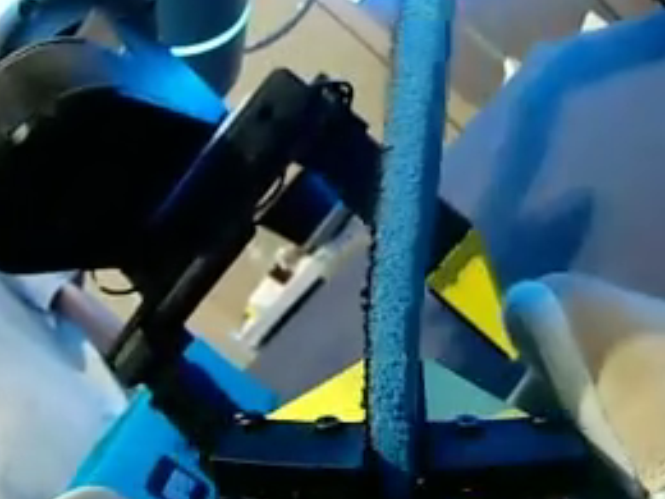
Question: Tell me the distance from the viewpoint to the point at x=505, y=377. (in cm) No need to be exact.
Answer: 30 centimetres

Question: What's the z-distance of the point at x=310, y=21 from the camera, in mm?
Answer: 2154 millimetres

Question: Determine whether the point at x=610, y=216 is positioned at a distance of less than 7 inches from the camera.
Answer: no

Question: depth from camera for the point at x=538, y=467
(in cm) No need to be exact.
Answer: 7 centimetres

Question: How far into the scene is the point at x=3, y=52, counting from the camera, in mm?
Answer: 170 millimetres

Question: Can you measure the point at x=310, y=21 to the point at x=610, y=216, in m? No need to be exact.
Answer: 2.08 metres

